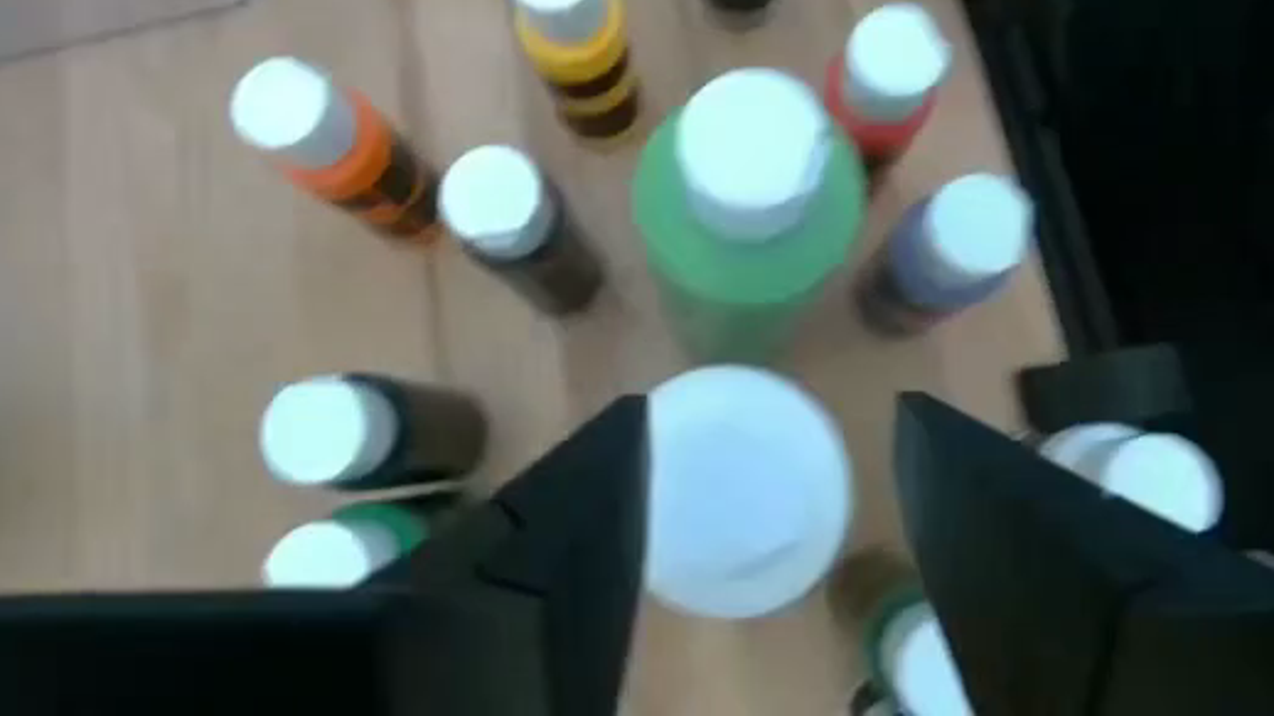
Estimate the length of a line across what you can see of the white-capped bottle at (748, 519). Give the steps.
Real span: about 4.7 cm
Endpoints: (747, 616), (751, 368)
Span in the image = sqrt((751 - 747)^2 + (616 - 368)^2) = 248 px
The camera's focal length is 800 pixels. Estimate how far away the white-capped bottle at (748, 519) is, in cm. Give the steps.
Depth = focal length * real span / span in the image = 800 * 4.7 / 248 = 15.2 cm
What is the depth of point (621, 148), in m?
0.325
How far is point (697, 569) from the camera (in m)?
0.142
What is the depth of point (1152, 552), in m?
0.063
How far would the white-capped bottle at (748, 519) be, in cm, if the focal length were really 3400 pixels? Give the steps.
Depth = focal length * real span / span in the image = 3400 * 4.7 / 248 = 64.4 cm
